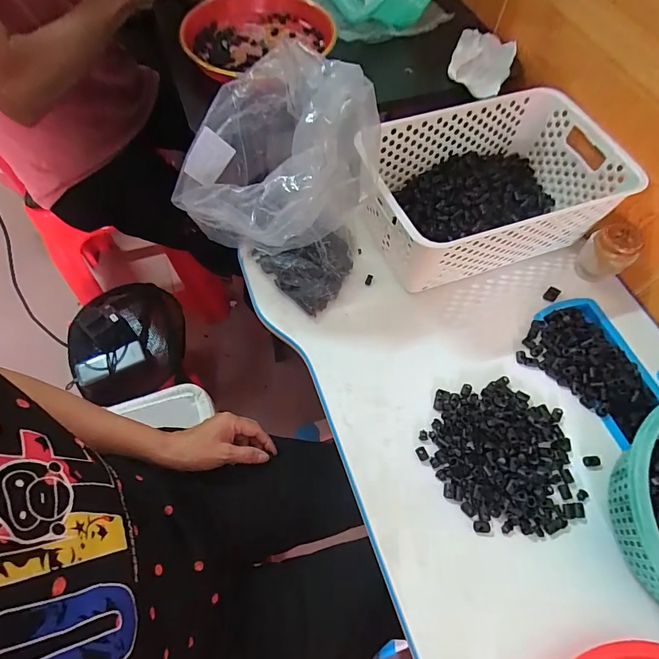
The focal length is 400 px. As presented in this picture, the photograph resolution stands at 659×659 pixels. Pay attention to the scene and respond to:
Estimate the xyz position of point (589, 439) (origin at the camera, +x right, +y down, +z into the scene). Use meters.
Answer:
(0.291, 0.125, 0.457)

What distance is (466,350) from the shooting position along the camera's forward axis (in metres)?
0.507

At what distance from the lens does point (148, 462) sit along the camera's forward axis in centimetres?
44.7

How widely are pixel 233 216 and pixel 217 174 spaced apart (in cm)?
9.8

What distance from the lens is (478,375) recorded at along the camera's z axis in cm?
48.6

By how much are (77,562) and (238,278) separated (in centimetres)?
105.8

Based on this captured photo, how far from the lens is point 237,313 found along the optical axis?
1.251 m

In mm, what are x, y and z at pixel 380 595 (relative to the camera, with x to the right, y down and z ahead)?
(58, 311, 450)

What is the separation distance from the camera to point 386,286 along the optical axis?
54.1cm

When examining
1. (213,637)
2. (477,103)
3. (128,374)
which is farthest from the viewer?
(128,374)

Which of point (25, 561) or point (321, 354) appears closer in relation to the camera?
point (25, 561)

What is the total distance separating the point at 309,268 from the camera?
0.513 metres

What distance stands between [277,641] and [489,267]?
52.1cm

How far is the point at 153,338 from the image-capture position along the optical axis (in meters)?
0.851

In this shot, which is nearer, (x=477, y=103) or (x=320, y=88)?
(x=320, y=88)

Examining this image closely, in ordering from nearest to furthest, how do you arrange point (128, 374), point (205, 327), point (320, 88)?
point (320, 88)
point (128, 374)
point (205, 327)

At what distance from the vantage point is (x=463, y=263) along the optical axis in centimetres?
50.6

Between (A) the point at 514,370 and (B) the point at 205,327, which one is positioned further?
(B) the point at 205,327

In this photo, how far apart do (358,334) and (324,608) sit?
1.058 ft

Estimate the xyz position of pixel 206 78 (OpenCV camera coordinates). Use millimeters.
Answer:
(-190, -384, 627)

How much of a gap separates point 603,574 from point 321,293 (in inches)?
16.64

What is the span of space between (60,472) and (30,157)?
73.8 centimetres

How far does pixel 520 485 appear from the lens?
0.409 meters
